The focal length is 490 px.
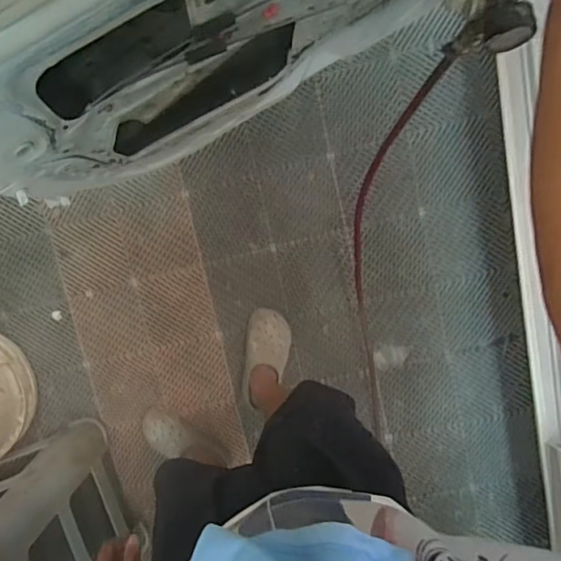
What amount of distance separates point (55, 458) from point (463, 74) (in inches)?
53.45

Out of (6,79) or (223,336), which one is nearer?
(6,79)

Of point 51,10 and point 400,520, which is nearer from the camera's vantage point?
point 400,520

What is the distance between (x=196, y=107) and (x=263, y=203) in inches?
15.02

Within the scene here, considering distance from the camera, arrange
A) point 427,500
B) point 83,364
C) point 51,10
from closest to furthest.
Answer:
point 51,10 → point 83,364 → point 427,500

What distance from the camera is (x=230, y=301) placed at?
140.7 cm

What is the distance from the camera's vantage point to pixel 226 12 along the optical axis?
2.046ft

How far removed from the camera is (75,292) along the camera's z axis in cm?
133.3

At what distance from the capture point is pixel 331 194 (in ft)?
4.67

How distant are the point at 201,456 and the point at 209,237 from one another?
607mm

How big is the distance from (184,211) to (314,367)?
1.902 feet

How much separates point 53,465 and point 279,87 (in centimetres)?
95.0

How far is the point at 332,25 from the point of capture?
882 mm

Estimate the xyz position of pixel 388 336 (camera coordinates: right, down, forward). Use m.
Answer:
(0.285, 0.170, 1.463)

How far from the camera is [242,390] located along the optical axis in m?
1.38

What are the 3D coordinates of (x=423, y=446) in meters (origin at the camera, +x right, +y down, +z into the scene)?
(0.393, 0.492, 1.488)

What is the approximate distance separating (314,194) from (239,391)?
1.919 feet

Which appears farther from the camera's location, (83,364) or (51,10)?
(83,364)

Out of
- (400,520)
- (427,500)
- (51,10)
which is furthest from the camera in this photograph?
(427,500)

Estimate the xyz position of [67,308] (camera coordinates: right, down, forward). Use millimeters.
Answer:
(-619, 87, 1330)

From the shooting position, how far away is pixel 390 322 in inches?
57.47

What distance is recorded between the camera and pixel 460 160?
1.42 meters

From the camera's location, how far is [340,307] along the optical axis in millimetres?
1424
